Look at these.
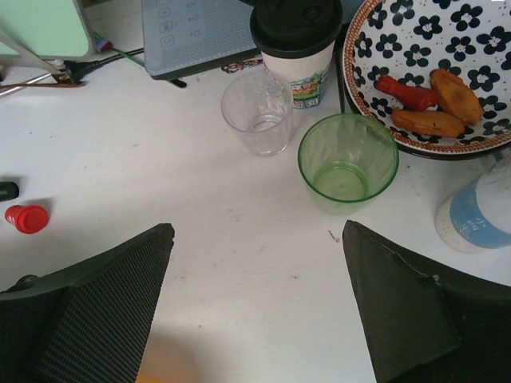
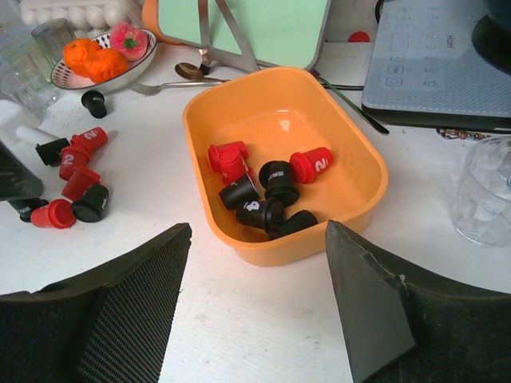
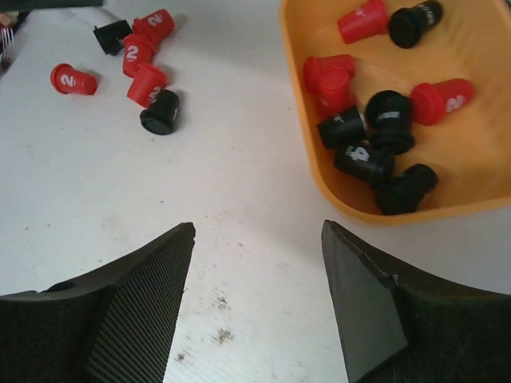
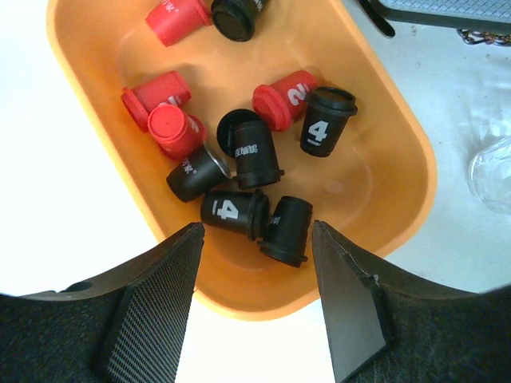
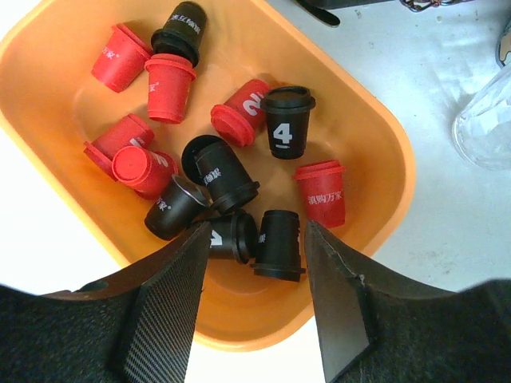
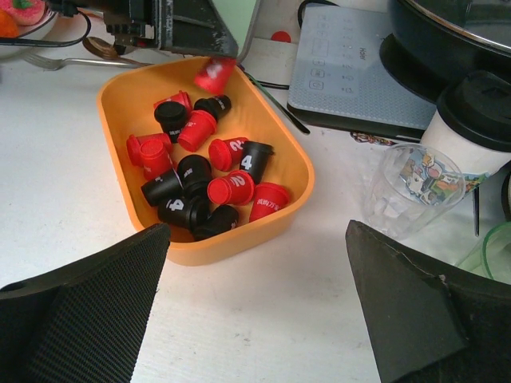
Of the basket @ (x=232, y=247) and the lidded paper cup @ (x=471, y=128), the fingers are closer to the basket.
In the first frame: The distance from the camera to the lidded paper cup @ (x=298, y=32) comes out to twenty-eight centimetres.
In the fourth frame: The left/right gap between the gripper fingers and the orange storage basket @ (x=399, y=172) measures ten centimetres to the right.
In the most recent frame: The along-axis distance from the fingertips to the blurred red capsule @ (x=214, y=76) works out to twenty centimetres.
